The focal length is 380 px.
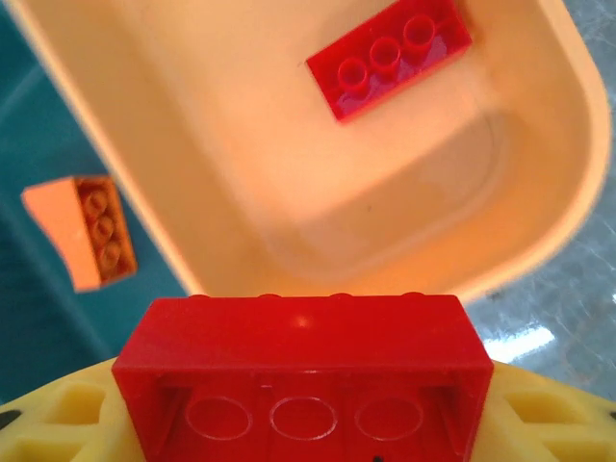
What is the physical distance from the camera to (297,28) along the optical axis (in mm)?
188

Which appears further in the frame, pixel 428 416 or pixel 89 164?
pixel 89 164

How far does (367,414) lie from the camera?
64 millimetres

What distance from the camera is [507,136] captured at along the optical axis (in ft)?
0.563

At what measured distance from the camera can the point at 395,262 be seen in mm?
194

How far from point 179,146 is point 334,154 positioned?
0.266 ft

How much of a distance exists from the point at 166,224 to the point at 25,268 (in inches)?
6.74

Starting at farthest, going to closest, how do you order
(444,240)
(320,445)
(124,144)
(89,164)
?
(89,164), (444,240), (124,144), (320,445)

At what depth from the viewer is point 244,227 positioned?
0.685 feet

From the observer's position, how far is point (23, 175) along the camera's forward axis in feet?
0.839

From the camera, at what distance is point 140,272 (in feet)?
0.813

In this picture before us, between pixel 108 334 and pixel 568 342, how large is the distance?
0.287m

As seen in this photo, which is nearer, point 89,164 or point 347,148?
point 347,148

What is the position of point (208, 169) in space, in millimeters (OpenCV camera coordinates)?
(-57, -32, 207)

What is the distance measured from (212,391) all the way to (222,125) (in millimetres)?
171

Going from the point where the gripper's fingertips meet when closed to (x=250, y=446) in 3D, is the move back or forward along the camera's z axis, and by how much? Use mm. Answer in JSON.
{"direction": "back", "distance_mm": 28}

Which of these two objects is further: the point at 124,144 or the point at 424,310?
the point at 124,144

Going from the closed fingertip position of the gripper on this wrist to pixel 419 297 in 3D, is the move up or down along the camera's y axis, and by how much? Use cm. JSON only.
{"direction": "up", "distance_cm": 2.2}

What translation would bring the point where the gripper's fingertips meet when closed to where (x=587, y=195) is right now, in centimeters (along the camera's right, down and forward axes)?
(8.7, -4.5, 2.5)

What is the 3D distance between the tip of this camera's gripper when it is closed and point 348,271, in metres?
0.114

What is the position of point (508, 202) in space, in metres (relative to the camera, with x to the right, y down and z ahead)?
(0.086, -0.011, 0.164)

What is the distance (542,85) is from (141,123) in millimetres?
170

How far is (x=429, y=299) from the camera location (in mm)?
72

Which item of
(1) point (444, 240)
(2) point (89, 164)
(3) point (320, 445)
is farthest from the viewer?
(2) point (89, 164)

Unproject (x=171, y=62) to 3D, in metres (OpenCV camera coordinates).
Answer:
(-0.078, -0.092, 0.207)

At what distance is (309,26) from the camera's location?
187mm

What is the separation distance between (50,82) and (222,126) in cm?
12.3
